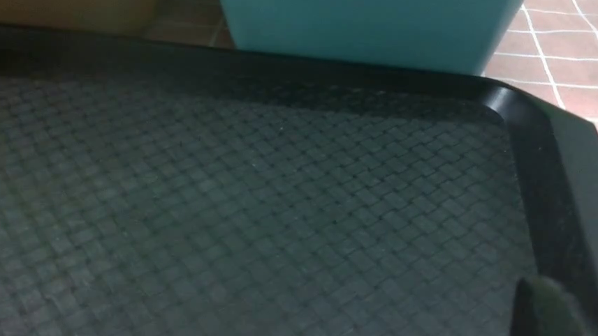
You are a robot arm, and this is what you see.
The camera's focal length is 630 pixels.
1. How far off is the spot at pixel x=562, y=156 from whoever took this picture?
Approx. 0.320m
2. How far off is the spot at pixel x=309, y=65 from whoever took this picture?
Approx. 0.417m
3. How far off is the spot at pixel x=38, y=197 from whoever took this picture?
Approx. 0.327m
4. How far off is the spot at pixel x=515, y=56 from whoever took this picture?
Approx. 0.459m
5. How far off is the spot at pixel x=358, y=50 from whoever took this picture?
Approx. 0.417m
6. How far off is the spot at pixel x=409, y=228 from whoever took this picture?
Approx. 0.317m
